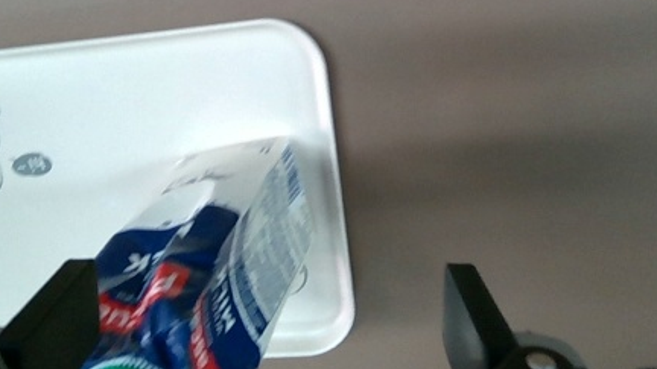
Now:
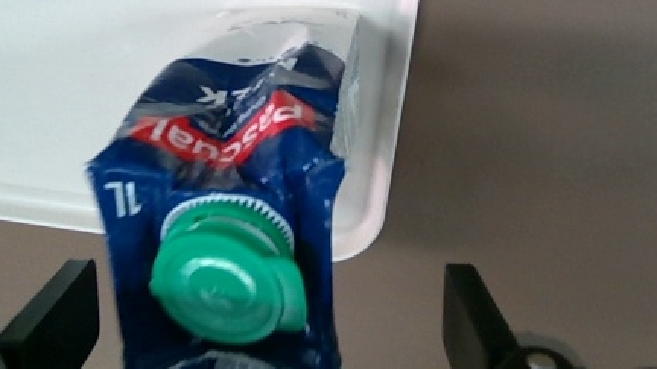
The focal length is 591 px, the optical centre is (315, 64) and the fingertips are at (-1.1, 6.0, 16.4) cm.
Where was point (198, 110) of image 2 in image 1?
[121, 280]
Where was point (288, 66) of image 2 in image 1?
[183, 232]
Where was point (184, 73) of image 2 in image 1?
[119, 246]
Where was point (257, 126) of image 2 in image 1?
[148, 295]
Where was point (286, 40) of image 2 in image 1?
[198, 199]
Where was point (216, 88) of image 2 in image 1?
[142, 254]
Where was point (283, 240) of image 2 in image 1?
out of view
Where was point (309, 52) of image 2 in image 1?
[206, 212]
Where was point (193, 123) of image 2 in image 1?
[112, 296]
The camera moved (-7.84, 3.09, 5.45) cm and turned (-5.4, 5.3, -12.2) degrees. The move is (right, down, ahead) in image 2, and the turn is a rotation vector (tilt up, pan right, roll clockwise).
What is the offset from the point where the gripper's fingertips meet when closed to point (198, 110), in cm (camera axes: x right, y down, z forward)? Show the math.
In image 1: (121, 280)
Lens distortion: small
With the camera's turn undone = (121, 280) rotated by (5.4, -5.3, 12.2) degrees = (28, 174)
Shift in x = 28 − 198 = -170 px
Pixels from centre = 28 − 315 = -287 px
Depth = (focal length × move right − pixels from centre × move ahead) / shift = (591 × (-7.84) − (-287) × 5.45) / (-170) = (-4633.44 − (-1564.15)) / (-170) = -3069.29 / (-170) = 18.1 cm
Right of the camera = (x − centre x) × depth / focal length = (198 − 315) × 18.1 / 591 = -3.6 cm
Down from the camera = (y − centre y) × depth / focal length = (110 − 64) × 18.1 / 591 = 1.4 cm
Offset = (right, down, depth) − fingertips = (-3.6, 1.4, 18.1) − (-1.1, 6.0, 16.4) = (-2.5, -4.6, 1.7) cm
Between the fingers? no
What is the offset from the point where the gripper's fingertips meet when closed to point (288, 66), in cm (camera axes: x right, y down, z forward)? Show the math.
In image 1: (183, 232)
Lens distortion: small
With the camera's turn undone = (183, 232) rotated by (5.4, -5.3, 12.2) degrees = (101, 140)
Shift in x = 101 − 288 = -187 px
Pixels from centre = 101 − 315 = -214 px
Depth = (focal length × move right − pixels from centre × move ahead) / shift = (591 × (-7.84) − (-214) × 5.45) / (-187) = (-4633.44 − (-1166.3)) / (-187) = -3467.14 / (-187) = 18.5 cm
Right of the camera = (x − centre x) × depth / focal length = (288 − 315) × 18.5 / 591 = -0.8 cm
Down from the camera = (y − centre y) × depth / focal length = (66 − 64) × 18.5 / 591 = 0.1 cm
Offset = (right, down, depth) − fingertips = (-0.8, 0.1, 18.5) − (-1.1, 6.0, 16.4) = (0.3, -5.9, 2.1) cm
Between the fingers? no
